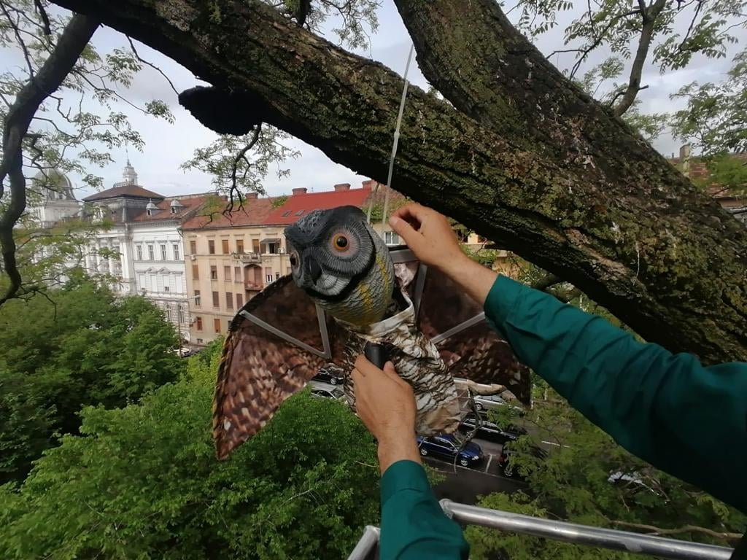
Give an estimate of the distance between the point at (465, 57) and the wire at (395, 144).

18.8 in

Does the wire sit beyond the 20 in mark from the camera?

Yes

In this image, is the point at (478, 212) over 51 in away from the camera?

No

Let me know the depth of the point at (664, 251).

34.5 in

Camera-wise, the point at (465, 57) or the point at (366, 142), which is closer?

The point at (366, 142)

Give an estimate of the distance between the point at (664, 251) and the point at (366, 142).

24.6 in

